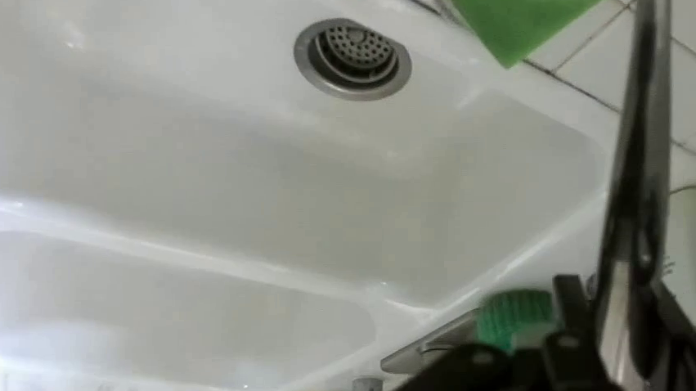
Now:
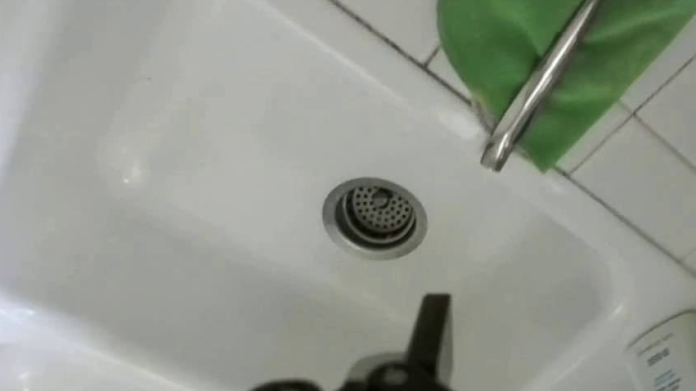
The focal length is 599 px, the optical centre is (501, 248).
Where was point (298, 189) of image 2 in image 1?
[263, 35]
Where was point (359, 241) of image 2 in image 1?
[339, 81]
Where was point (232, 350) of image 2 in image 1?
[230, 212]
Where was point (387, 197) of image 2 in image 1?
[363, 33]
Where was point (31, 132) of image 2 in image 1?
out of view
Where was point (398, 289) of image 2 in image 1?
[388, 129]
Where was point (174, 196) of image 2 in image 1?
[129, 51]
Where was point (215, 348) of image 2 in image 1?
[213, 212]
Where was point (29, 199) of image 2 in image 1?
out of view
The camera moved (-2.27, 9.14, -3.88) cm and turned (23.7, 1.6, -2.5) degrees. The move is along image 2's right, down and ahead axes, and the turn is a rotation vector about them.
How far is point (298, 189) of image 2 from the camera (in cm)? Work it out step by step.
Same point in image 1: (263, 35)
Lens distortion: small
With the camera's turn undone = (263, 35) rotated by (-23.7, -1.6, 2.5) degrees = (262, 280)
Disparity in y = 280 - 189 = 91 px
Pixels from centre = 280 - 248 = 32 px
Depth = (focal length * move down - pixels from centre * move ahead) / disparity = (599 * 9.14 - 32 * (-3.88)) / 91 = (5474.86 - (-124.16)) / 91 = 5599.02 / 91 = 61.5 cm
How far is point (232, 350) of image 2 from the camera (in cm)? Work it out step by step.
Same point in image 1: (230, 212)
Lens distortion: small
With the camera's turn undone = (230, 212) rotated by (-23.7, -1.6, 2.5) degrees = (189, 457)
Disparity in y = 457 - 350 = 107 px
Pixels from centre = 457 - 248 = 209 px
Depth = (focal length * move down - pixels from centre * move ahead) / disparity = (599 * 9.14 - 209 * (-3.88)) / 107 = (5474.86 - (-810.92)) / 107 = 6285.78 / 107 = 58.7 cm
